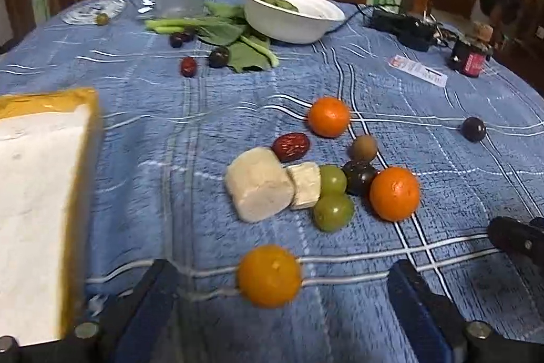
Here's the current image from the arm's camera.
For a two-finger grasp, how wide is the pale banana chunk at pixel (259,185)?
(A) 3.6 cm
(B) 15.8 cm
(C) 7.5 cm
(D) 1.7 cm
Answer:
(A)
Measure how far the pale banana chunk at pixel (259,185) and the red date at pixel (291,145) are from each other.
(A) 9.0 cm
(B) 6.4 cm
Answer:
(B)
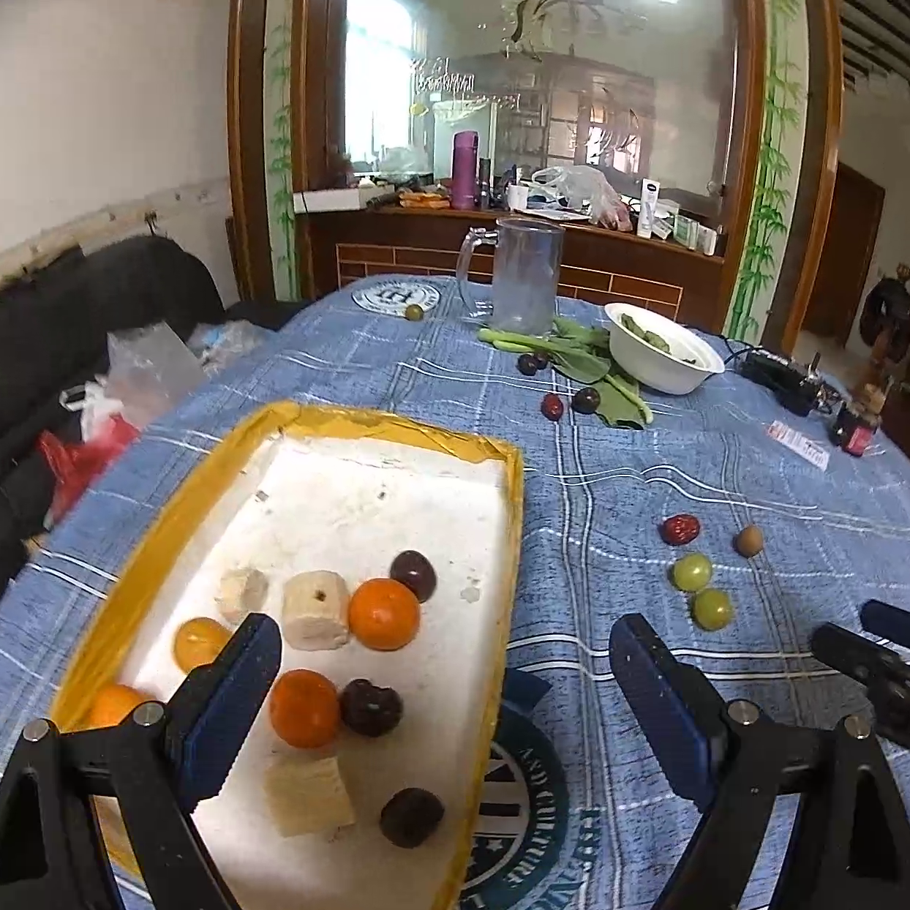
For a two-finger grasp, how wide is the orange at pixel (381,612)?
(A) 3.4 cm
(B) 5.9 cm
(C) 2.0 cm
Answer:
(A)
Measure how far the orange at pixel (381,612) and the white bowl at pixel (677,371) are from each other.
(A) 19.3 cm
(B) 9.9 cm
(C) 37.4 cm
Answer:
(C)
